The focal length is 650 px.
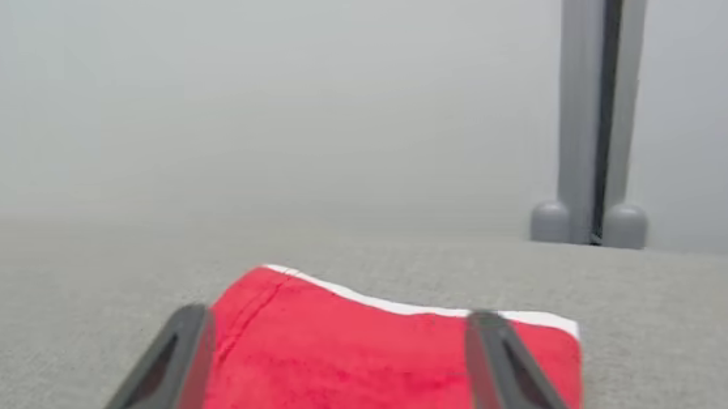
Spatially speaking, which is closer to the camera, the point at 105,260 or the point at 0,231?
the point at 105,260

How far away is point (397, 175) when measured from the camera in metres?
0.71

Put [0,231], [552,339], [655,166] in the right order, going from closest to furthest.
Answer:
[552,339] → [0,231] → [655,166]

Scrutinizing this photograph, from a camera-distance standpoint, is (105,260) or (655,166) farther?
(655,166)

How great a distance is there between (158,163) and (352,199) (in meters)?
0.27

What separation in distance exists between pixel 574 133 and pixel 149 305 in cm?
42.8

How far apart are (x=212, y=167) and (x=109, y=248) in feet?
1.16

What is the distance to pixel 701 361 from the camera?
10.51 inches

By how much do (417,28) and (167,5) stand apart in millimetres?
280

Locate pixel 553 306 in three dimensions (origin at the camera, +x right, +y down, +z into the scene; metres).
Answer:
(0.095, 0.051, 0.318)

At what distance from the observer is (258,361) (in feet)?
0.79

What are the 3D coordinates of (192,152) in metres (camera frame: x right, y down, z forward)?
(-0.212, -0.064, 0.801)

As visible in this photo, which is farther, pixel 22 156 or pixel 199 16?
pixel 22 156

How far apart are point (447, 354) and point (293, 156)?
535 mm

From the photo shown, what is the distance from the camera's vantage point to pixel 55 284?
41.4 centimetres

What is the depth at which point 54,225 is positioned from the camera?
1.724 ft

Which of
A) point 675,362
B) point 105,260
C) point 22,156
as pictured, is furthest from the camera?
point 22,156

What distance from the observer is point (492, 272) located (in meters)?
0.36

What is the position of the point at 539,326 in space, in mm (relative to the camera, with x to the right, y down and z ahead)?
(70, 49, 255)

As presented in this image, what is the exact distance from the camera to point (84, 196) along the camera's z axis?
0.92 metres

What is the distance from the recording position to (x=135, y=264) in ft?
1.39

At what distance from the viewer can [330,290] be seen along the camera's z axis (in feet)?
0.94

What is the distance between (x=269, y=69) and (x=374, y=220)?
7.91 inches
